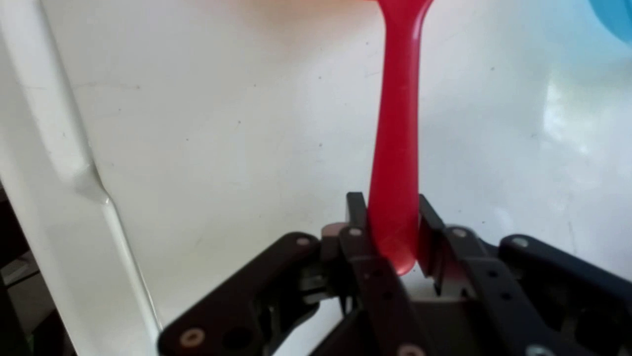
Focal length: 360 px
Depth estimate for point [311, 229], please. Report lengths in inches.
9.8 inches

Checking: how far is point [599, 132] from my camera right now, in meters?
0.201 meters

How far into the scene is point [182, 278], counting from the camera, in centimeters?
28.4 centimeters

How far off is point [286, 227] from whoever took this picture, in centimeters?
25.2 centimeters

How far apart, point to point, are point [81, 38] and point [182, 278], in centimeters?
18.0 centimeters

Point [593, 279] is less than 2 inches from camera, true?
no

